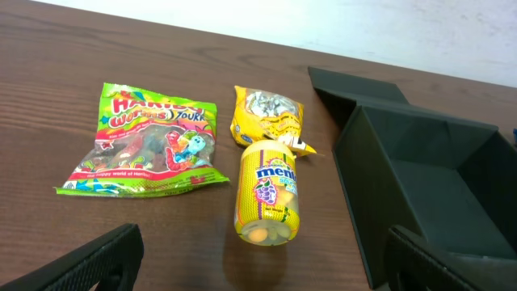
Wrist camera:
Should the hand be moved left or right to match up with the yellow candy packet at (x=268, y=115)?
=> right
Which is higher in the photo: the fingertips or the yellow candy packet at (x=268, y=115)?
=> the yellow candy packet at (x=268, y=115)
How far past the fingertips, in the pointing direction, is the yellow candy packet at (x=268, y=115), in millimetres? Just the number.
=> 246
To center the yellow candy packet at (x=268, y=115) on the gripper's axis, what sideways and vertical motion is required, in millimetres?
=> right: 10; down: 40
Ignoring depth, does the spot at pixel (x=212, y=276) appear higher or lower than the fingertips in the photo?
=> lower
